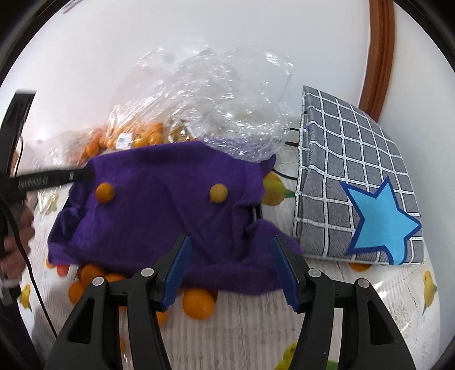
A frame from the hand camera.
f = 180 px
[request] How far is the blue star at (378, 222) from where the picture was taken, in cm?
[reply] It's about 17.5 centimeters away.
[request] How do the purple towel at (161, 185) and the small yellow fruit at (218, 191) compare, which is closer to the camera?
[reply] Looks like the small yellow fruit.
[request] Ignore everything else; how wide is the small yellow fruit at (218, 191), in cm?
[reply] Something like 2.4 centimeters.
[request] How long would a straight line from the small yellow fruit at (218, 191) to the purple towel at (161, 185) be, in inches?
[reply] 3.9 inches
